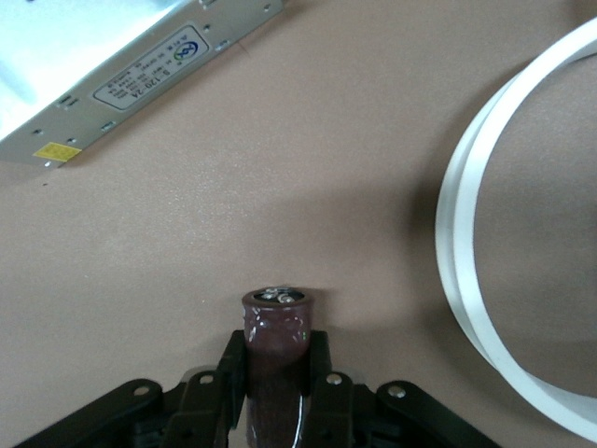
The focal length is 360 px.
Please verify whether the lens is less than 8 inches from the capacitor at x=276, y=313. True or false?
True.
How far away does the spot at pixel x=465, y=399 sit from the point where this was shot? No need to be exact.
6 inches.
whats closer to the camera the spot at pixel x=148, y=22 or the spot at pixel x=214, y=236
The spot at pixel x=148, y=22.
What's the camera's distance to the spot at pixel x=576, y=45? No need to be exact.
5 inches.
